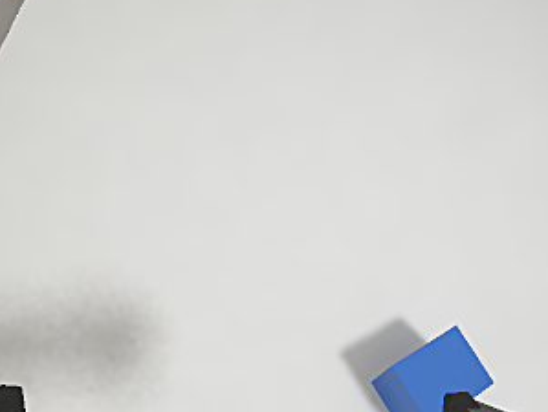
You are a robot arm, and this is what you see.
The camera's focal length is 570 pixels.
As for pixel x=495, y=314 and the block near x=429, y=379, the farther away is pixel x=495, y=314.
The camera sees pixel x=514, y=229 at a depth of 370 mm.
Of pixel x=411, y=110 and pixel x=444, y=240, the camera is farther from pixel x=411, y=110.
When pixel x=405, y=229 and pixel x=202, y=328 are compared by camera distance, the farther is pixel x=405, y=229.
The z-distance from the camera to pixel x=405, y=108 is 410 mm.
